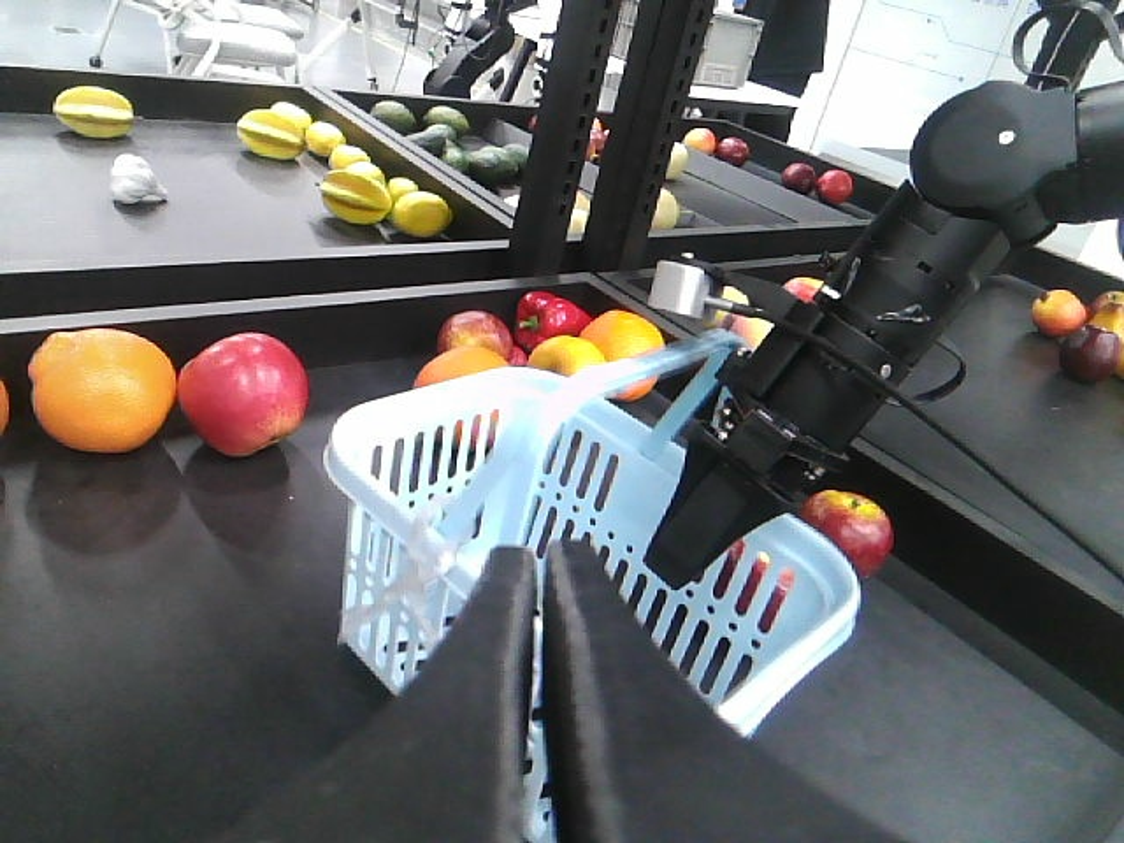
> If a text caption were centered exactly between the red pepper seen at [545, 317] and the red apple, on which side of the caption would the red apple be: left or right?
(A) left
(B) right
(A)
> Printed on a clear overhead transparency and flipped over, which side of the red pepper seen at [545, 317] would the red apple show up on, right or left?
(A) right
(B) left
(A)
